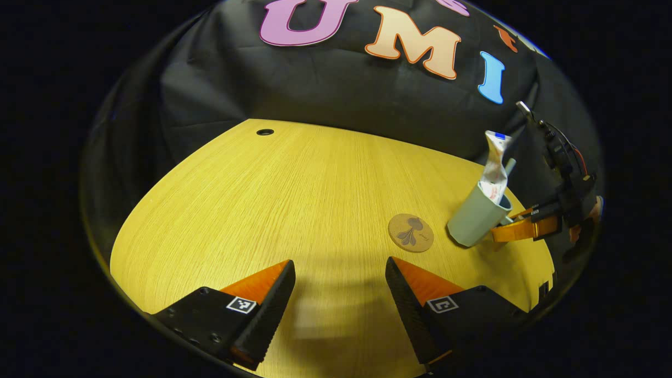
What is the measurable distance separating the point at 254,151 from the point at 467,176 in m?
0.683

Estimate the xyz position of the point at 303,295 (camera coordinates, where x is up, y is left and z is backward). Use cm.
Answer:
(-13.4, 3.8, -16.1)

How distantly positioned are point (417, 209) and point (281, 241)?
9.99 inches

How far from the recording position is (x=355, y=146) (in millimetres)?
488

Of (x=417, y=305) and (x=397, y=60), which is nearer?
(x=417, y=305)

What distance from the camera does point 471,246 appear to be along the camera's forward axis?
0.249m

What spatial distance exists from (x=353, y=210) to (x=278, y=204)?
12.1 centimetres

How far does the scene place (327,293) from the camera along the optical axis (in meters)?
0.168

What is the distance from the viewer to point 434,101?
0.480 m

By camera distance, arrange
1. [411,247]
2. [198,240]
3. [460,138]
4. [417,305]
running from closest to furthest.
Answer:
[417,305] → [198,240] → [411,247] → [460,138]

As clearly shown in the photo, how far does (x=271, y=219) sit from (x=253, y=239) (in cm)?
4.6

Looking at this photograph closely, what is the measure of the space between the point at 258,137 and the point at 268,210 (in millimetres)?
294

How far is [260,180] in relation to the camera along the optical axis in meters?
0.303

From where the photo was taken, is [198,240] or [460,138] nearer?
[198,240]

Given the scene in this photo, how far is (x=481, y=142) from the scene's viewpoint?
0.559 m

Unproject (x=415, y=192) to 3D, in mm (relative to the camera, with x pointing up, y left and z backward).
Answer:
(-8, -176, -365)

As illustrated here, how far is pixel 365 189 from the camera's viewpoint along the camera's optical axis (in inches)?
13.31

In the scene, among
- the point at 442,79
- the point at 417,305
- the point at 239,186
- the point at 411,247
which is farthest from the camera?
the point at 442,79

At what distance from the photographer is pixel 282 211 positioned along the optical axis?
0.256 meters

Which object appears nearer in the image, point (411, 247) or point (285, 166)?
point (411, 247)

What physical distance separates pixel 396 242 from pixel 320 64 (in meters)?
0.566

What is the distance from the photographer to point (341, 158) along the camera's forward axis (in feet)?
1.368

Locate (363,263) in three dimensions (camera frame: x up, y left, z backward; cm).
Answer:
(-10.9, -3.5, -20.9)
